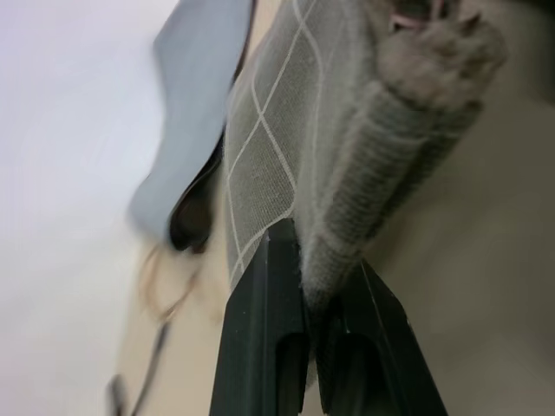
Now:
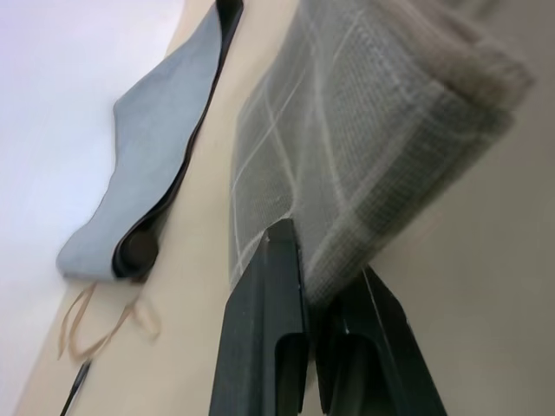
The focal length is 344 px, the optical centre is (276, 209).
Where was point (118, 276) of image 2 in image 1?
[176, 247]
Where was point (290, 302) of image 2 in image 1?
on the gripper
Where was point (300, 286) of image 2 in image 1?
on the gripper
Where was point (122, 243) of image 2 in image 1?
[174, 214]
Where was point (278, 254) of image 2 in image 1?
on the gripper
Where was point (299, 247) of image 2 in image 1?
on the gripper
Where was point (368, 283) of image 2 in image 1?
on the gripper
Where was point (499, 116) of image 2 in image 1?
on the gripper
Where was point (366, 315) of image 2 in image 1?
on the gripper
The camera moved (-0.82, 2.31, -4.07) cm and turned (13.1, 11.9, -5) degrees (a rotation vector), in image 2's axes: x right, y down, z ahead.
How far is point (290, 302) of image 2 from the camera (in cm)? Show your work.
Match in image 1: it moves with the camera, so can't triangulate
Depth by eye: about 6.0 cm
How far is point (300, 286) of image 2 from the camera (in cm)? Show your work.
Match in image 1: it moves with the camera, so can't triangulate
Depth by eye: about 6.2 cm
